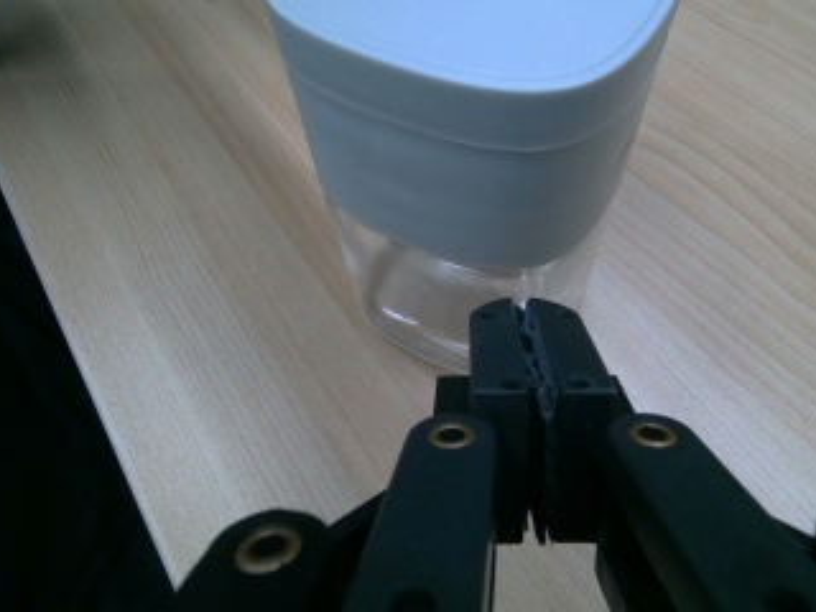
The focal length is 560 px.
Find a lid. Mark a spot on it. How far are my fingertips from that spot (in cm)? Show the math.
Where the fingertips would meet: pixel (517, 338), depth: about 11.2 cm
Lid: pixel (498, 72), depth: about 8.9 cm
Forward = object depth - fingertip depth = 8.9 - 11.2 = -2.3 cm
Right of the fingertips: about -0.5 cm
Down from the fingertips: about -4.4 cm
Distance = sqrt(forward^2 + right^2 + down^2) = sqrt((-2.3)^2 + (-0.5)^2 + (-4.4)^2) = 5.0 cm
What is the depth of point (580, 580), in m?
0.156
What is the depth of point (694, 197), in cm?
22.9
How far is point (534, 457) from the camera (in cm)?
8.1
